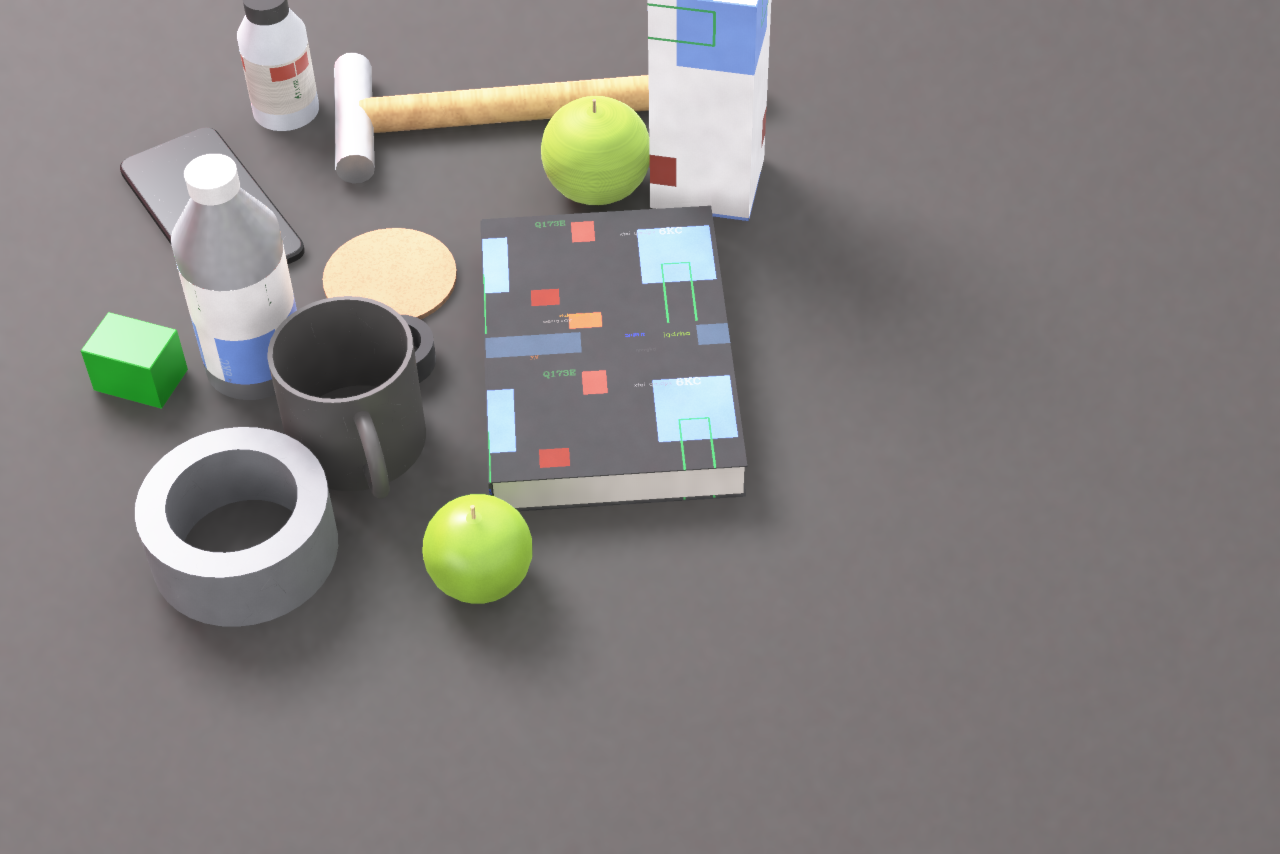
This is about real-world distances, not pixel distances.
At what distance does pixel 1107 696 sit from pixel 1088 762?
45 millimetres

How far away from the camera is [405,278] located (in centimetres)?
131.8

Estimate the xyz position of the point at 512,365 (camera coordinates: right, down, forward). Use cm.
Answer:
(-7.9, -3.8, 123.2)

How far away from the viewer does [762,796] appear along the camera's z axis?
1067 millimetres

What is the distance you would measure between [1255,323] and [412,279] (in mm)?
552

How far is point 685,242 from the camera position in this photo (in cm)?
130.0

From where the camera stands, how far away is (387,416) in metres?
1.169

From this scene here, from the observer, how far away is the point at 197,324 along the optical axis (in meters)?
1.218

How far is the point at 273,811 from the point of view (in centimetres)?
106.5

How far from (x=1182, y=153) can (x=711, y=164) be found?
341mm

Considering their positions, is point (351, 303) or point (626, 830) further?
point (351, 303)

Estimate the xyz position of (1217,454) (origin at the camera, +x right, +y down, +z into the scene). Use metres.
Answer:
(0.354, 0.017, 1.216)

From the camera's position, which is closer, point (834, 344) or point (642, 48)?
point (834, 344)

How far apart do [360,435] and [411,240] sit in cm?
23.6

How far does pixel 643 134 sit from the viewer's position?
4.382ft

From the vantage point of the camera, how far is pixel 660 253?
1.294m

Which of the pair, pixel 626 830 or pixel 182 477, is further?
pixel 182 477
